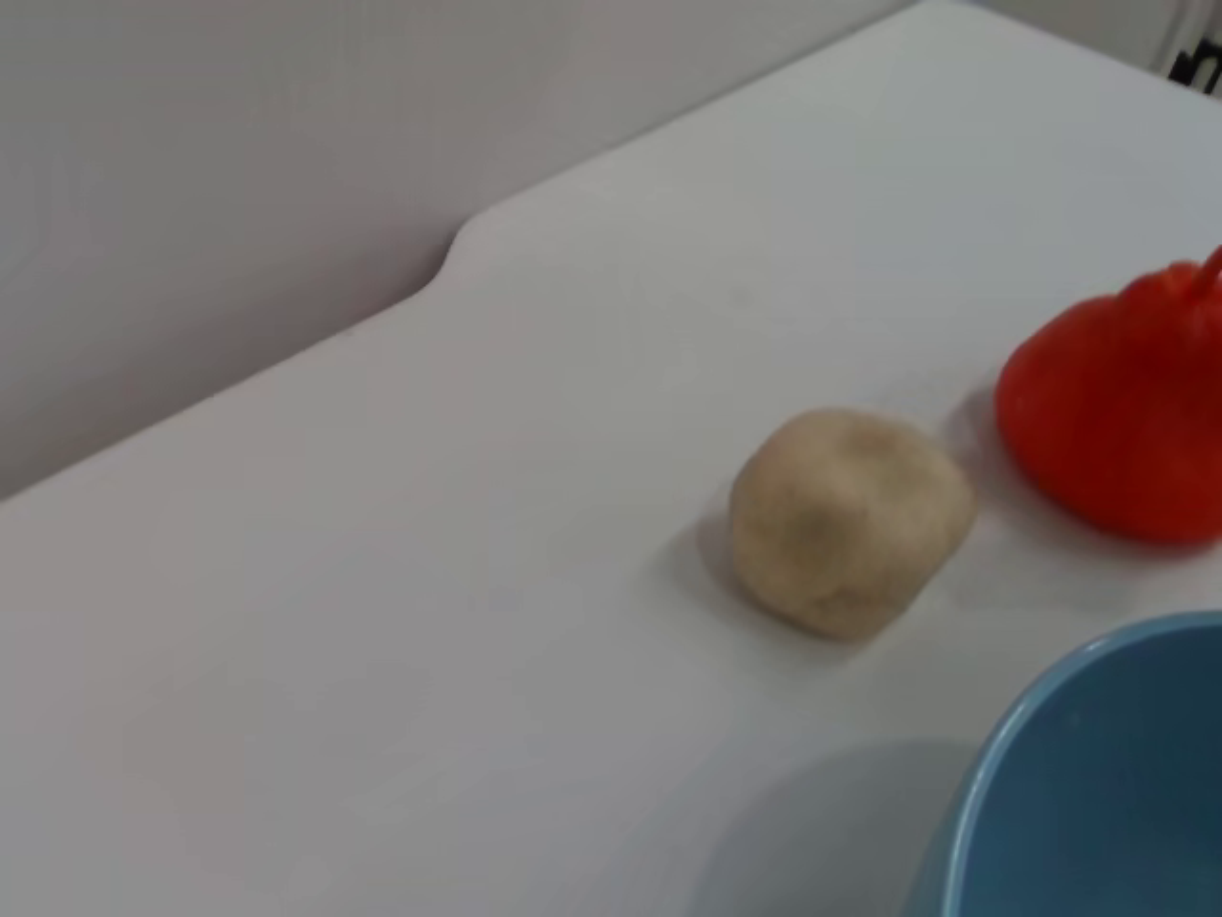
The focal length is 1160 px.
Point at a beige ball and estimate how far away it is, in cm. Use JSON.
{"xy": [850, 507], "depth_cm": 28.7}
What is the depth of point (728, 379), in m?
0.387
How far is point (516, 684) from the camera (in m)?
0.288
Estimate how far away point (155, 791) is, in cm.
25.7
